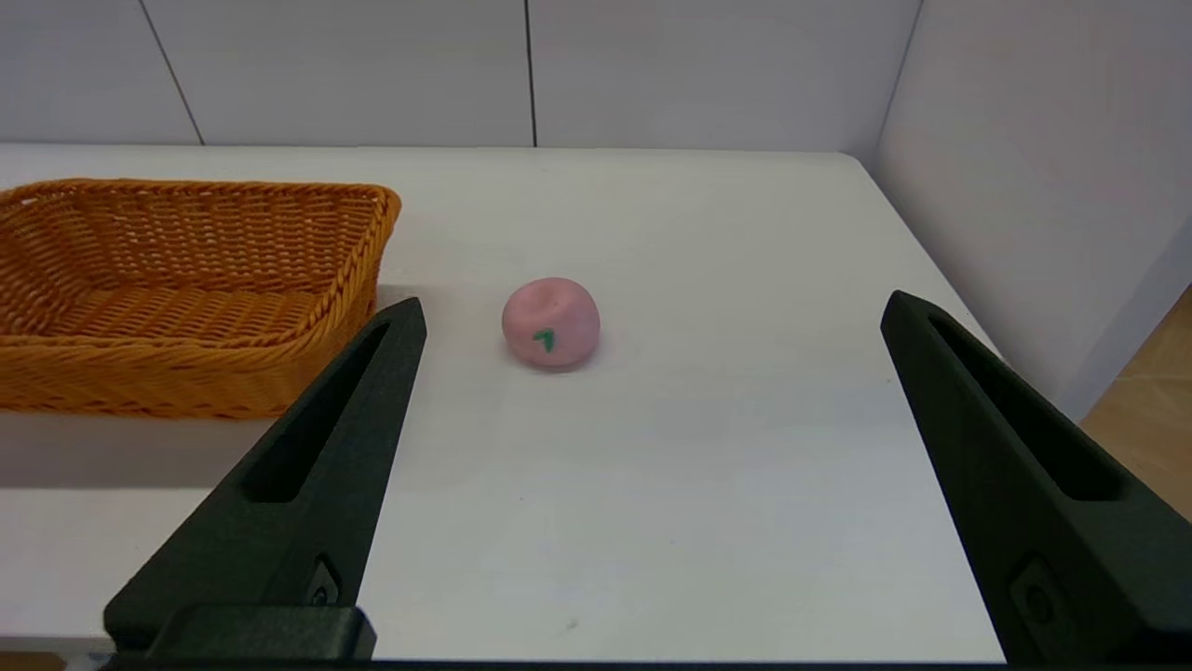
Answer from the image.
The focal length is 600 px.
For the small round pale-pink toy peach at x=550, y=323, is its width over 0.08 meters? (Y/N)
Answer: N
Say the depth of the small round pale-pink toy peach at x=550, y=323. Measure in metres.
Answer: 0.351
